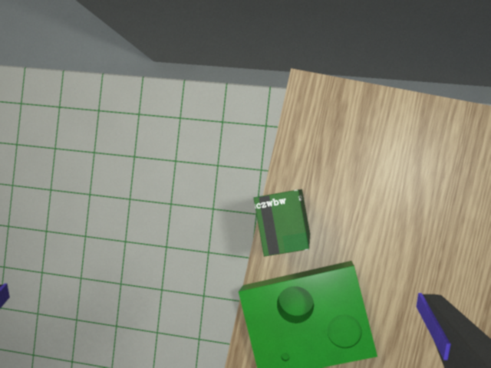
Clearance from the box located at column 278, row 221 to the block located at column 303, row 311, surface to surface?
approx. 4.3 centimeters
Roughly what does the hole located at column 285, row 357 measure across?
approx. 1.0 centimeters
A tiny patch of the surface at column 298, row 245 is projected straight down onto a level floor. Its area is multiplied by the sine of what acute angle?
approx. 90 deg
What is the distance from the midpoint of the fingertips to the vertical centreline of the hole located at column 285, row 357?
approx. 17.4 centimeters
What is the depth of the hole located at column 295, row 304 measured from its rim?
approx. 3.5 centimeters
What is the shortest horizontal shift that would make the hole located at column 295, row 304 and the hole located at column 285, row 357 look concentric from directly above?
approx. 6.3 centimeters
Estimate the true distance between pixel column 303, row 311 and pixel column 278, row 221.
approx. 19.2 centimeters
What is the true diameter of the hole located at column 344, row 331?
approx. 3.9 centimeters
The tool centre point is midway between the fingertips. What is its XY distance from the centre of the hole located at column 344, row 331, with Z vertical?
approx. 15.2 centimeters
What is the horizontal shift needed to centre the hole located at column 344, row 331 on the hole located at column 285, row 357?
approx. 7.6 centimeters
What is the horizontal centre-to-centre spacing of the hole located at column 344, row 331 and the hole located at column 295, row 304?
approx. 6.4 centimeters
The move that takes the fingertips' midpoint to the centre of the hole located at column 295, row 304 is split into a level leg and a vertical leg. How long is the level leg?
approx. 11.1 centimeters
